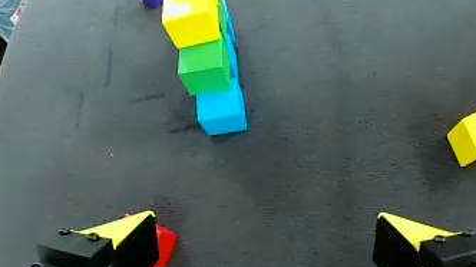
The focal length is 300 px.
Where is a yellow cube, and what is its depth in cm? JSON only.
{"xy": [475, 135], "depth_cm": 17.4}
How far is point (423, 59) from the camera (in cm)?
24.0
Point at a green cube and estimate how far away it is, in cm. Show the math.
Pixel: (204, 71)
Edges: (178, 74), (228, 62)
Size in the image = √((228 − 178)² + (74 − 62)²) = 51 px
True size ≈ 3.3 cm
Distance = focal length × true size ÷ size in the image = 300 × 3.3 ÷ 51 = 19.4 cm
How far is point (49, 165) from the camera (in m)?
0.234
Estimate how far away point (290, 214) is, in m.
0.198
